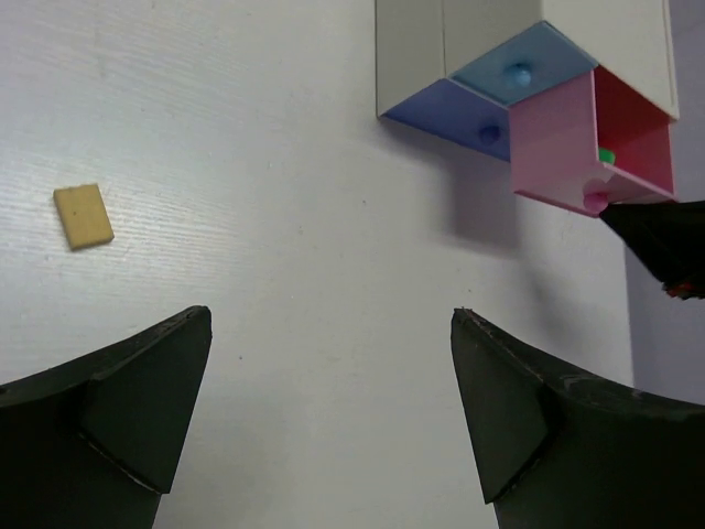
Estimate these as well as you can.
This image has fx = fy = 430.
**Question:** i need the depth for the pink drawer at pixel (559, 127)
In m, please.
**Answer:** 0.328m or so.

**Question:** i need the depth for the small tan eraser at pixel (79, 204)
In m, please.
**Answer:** 0.237m or so.

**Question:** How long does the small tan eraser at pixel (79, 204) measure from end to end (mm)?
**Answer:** Best guess, 33mm.

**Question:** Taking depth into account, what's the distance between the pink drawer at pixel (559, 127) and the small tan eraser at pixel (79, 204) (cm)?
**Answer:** Roughly 33.1cm in a straight line.

